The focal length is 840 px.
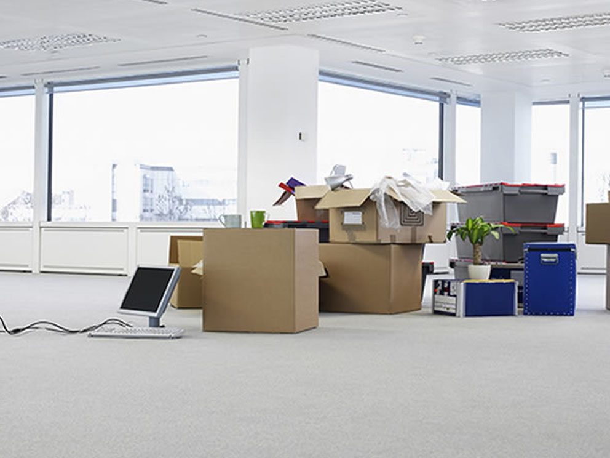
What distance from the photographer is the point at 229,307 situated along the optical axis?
14.1ft

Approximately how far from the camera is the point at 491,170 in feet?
34.2

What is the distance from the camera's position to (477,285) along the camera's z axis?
5254 mm

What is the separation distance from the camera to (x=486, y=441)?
215 cm

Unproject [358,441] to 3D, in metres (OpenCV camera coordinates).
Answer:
(0.14, 0.54, 2.15)

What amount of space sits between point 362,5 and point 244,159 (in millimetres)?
2634

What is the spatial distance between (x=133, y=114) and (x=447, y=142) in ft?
12.8

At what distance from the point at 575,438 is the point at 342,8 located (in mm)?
5181

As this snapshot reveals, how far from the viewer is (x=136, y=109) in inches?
385

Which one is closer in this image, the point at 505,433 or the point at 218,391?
the point at 505,433

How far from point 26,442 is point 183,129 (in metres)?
7.60

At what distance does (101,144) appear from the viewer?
32.8 feet

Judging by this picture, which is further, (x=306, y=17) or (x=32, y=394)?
(x=306, y=17)

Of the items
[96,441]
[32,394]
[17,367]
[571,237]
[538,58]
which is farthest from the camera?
[571,237]

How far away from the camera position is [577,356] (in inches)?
142

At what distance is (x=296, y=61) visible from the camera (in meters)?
8.19

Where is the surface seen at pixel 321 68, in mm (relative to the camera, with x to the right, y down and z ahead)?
(183, -1743, 9117)

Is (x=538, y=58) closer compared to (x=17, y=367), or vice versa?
(x=17, y=367)

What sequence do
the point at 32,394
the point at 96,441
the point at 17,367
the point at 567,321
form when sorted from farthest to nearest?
the point at 567,321 > the point at 17,367 > the point at 32,394 > the point at 96,441

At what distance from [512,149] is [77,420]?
867 centimetres

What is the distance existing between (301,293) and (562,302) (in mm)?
1923

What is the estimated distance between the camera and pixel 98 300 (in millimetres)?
6234

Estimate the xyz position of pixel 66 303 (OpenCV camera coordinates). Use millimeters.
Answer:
(-1692, 525, 5957)
